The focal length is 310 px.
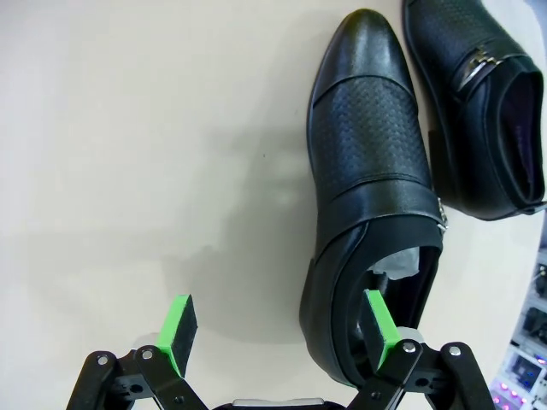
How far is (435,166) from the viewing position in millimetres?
249

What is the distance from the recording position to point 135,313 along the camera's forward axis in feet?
0.721

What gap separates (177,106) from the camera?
204 millimetres

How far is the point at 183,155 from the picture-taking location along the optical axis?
211 millimetres

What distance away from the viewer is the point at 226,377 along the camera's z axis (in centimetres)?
24.5

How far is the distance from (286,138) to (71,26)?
198 mm

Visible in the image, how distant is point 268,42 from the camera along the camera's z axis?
210mm

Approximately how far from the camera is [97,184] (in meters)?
0.200

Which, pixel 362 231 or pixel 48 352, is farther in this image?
pixel 48 352

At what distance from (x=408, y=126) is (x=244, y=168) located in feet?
0.388

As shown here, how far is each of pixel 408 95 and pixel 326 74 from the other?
0.196 feet

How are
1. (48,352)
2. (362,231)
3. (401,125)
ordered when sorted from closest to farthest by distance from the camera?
1. (362,231)
2. (401,125)
3. (48,352)

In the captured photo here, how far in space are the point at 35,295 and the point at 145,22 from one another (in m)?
0.237

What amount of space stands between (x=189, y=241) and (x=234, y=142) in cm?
7.9

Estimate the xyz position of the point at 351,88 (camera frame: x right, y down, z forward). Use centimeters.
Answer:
(5.0, -7.9, 18.5)

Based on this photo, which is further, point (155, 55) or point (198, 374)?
point (198, 374)

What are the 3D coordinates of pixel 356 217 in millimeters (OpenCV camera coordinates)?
(44, 3, 159)

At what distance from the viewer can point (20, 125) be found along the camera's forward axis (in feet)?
0.579

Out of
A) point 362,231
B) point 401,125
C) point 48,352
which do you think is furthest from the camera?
point 48,352

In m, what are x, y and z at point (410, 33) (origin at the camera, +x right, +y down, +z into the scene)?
(0.120, -0.156, 0.222)

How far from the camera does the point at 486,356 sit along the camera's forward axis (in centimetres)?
32.8

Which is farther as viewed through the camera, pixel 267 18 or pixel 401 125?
pixel 267 18

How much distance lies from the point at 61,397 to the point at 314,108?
351 mm
